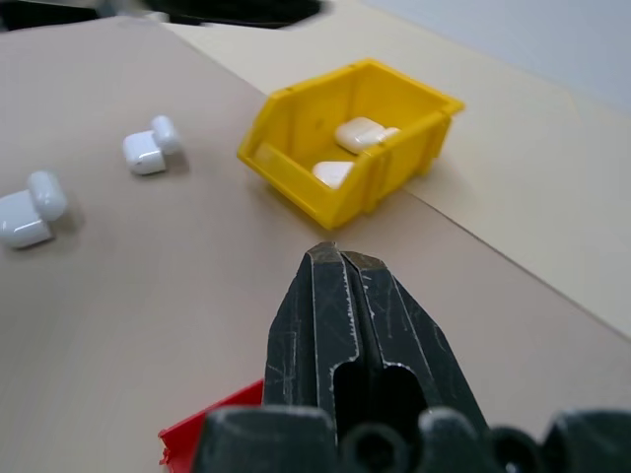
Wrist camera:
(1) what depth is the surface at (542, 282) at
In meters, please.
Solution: 0.306
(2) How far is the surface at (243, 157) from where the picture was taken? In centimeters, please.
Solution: 33.7
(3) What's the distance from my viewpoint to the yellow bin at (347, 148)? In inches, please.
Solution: 15.2
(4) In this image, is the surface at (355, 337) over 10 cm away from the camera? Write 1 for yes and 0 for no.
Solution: 0
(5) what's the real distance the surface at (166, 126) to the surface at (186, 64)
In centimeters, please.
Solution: 20.9
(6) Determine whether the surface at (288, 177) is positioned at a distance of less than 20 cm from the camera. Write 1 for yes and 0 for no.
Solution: 0
